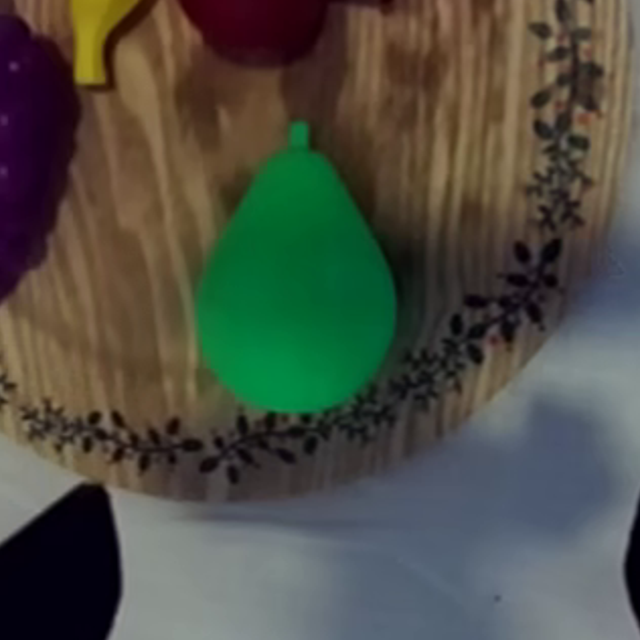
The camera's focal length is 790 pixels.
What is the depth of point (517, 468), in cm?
31.3
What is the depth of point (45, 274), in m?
0.309
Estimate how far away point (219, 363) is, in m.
0.254
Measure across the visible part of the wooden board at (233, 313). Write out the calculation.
Actual span: about 17.4 cm
Edge pixels: (233, 65), (233, 499)
Span in pixels = 499 - 65 = 434 px
